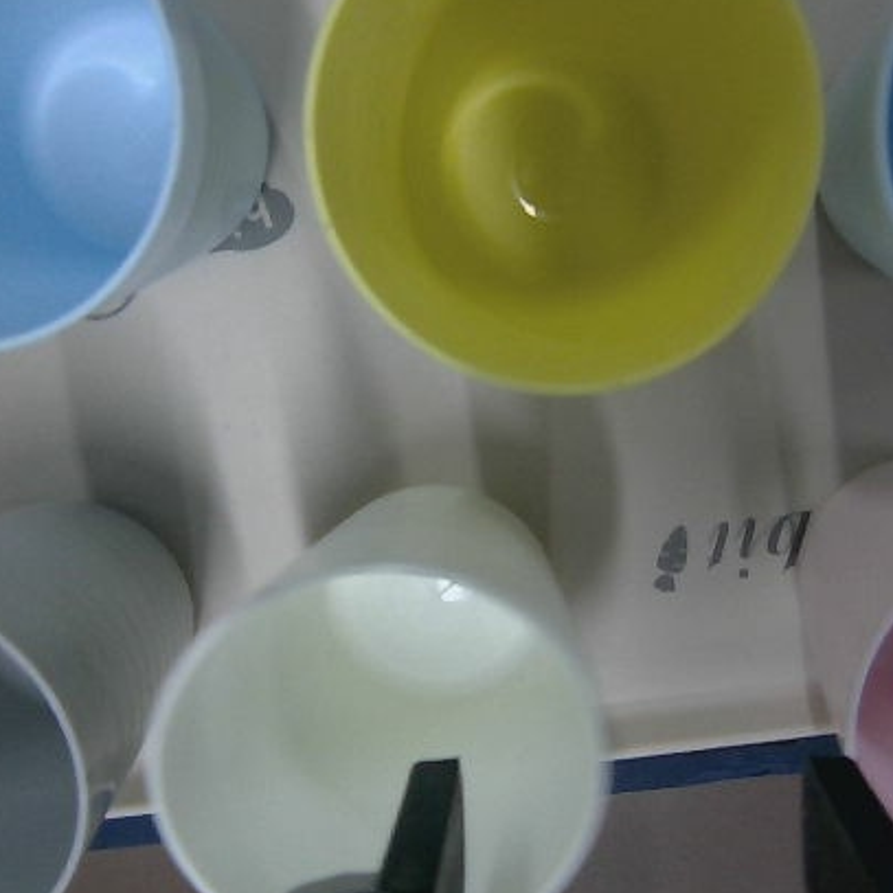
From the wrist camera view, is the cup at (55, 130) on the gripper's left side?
yep
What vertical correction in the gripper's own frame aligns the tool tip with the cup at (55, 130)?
11.9cm up
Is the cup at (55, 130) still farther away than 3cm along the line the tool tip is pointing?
yep
